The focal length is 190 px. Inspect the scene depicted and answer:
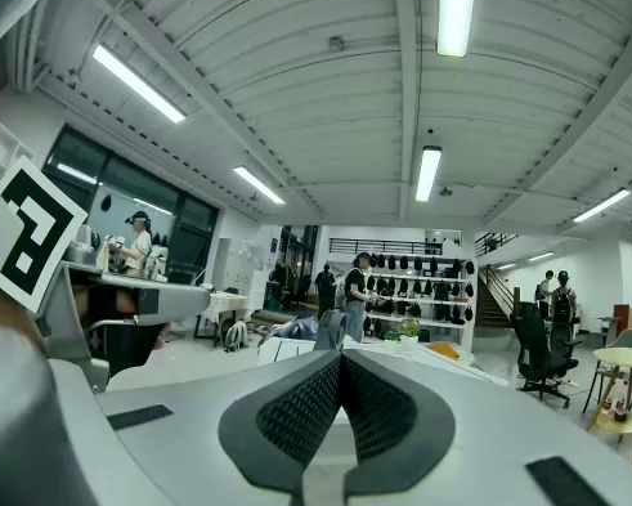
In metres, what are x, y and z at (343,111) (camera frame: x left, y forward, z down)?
(-0.242, 1.764, -1.483)

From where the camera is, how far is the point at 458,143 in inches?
67.92

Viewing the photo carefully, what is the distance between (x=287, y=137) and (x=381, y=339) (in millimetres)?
3509

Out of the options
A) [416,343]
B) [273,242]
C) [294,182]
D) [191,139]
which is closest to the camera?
[416,343]

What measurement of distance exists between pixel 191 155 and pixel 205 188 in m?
0.867

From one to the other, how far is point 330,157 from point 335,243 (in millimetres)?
3163

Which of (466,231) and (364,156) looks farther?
(466,231)

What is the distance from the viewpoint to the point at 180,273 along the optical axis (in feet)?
9.210

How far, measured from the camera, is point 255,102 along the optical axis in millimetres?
1786

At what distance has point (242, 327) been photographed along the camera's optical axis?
2.658 metres

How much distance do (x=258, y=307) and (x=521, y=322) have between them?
194.37 inches

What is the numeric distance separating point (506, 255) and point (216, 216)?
7.379m

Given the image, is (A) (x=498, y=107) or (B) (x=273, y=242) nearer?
(A) (x=498, y=107)

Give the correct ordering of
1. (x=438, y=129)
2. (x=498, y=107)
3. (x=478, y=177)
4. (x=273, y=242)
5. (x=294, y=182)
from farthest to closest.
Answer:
(x=273, y=242)
(x=294, y=182)
(x=478, y=177)
(x=438, y=129)
(x=498, y=107)

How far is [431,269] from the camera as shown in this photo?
9.986 feet

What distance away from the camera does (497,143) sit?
1.486 meters

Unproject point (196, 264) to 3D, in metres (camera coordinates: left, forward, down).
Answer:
(2.601, 3.989, 0.244)

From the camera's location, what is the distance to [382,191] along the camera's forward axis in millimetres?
3182

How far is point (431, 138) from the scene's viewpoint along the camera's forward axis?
179.9cm

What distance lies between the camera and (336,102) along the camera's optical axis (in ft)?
5.463

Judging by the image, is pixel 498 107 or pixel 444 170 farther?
pixel 444 170

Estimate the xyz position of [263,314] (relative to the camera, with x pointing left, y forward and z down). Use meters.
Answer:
(1.255, 4.463, 1.437)

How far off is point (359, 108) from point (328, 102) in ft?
1.049
